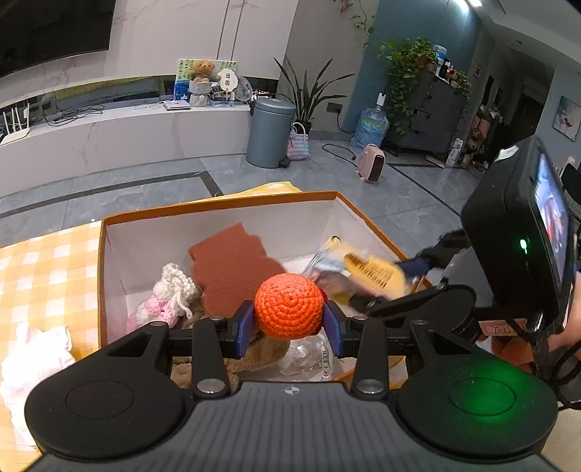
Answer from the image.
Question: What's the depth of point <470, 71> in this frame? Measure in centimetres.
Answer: 250.3 centimetres

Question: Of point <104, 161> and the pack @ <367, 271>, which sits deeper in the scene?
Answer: Point <104, 161>

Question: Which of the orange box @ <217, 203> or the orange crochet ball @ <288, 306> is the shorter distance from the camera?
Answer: The orange crochet ball

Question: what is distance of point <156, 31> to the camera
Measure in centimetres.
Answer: 104.4 centimetres

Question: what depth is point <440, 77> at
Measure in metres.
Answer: 2.098 metres

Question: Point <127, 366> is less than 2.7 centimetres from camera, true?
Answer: Nope

